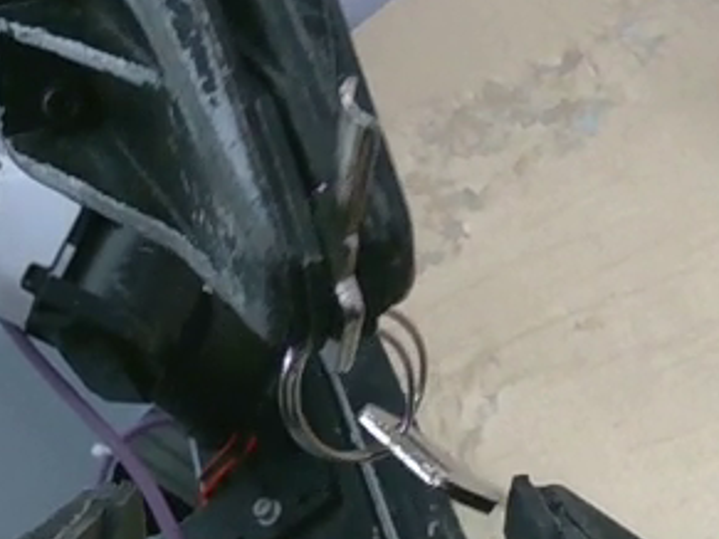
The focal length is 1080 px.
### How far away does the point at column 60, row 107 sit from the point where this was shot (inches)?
6.8 in

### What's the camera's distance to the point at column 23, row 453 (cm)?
69.4 cm

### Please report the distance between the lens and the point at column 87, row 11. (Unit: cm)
16.1 cm

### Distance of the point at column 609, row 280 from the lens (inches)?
19.4 in

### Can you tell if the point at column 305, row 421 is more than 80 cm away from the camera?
no

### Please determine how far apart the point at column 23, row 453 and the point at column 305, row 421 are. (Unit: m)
0.254 m

